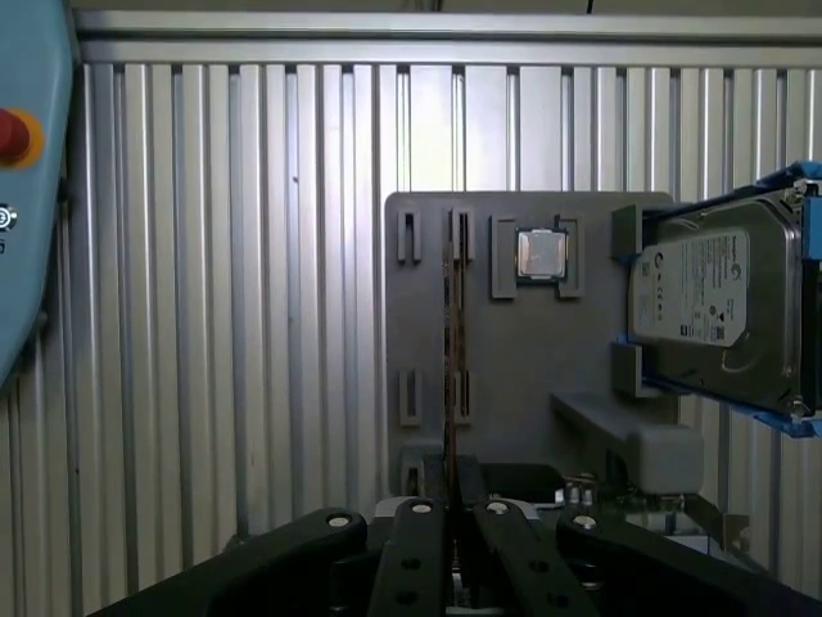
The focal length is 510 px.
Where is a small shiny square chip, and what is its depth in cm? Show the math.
Position in the image: (541, 253)
Edge pixels: (540, 280), (543, 228)
Apparent size = sqrt((543 - 540)**2 + (280 - 228)**2) = 52 px
Physical size ~ 3.5 cm
Distance = focal length * physical size / apparent size = 510 * 3.5 / 52 = 34.3 cm
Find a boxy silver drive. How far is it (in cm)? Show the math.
Position in the image: (707, 309)
Edge pixels: (722, 204), (724, 399)
Apparent size = sqrt((724 - 722)**2 + (399 - 204)**2) = 195 px
Physical size ~ 10.0 cm
Distance = focal length * physical size / apparent size = 510 * 10.0 / 195 = 26.2 cm
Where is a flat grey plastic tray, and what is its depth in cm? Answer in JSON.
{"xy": [514, 387], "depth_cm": 36.0}
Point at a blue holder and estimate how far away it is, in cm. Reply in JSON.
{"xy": [798, 174], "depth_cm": 21.4}
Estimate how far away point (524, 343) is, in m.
0.36
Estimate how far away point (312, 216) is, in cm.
35.8
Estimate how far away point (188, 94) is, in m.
0.35
